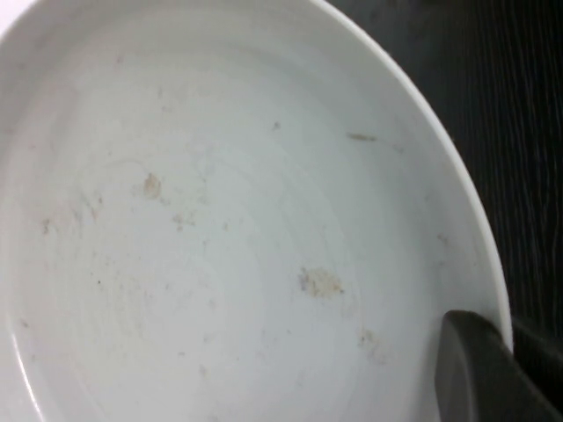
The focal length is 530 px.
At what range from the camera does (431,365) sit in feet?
0.443

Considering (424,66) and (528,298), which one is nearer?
(528,298)

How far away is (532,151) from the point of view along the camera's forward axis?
1.335 feet

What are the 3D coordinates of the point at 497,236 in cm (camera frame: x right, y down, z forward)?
(15.9, 1.3, 38.9)

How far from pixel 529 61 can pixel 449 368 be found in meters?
0.426

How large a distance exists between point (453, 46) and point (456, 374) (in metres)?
0.492

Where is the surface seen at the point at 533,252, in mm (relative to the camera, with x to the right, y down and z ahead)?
(174, 24, 365)

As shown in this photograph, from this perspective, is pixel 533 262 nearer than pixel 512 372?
No

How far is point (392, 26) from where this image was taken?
1.997 feet

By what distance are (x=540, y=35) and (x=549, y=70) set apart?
4.5 centimetres

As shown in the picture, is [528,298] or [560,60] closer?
[528,298]

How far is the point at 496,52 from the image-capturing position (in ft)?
1.592

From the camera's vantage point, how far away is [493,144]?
0.434m

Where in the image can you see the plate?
[220,229]

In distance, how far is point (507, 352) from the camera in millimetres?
92

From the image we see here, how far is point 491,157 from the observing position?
1.406 feet

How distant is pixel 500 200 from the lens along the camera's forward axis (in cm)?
40.3
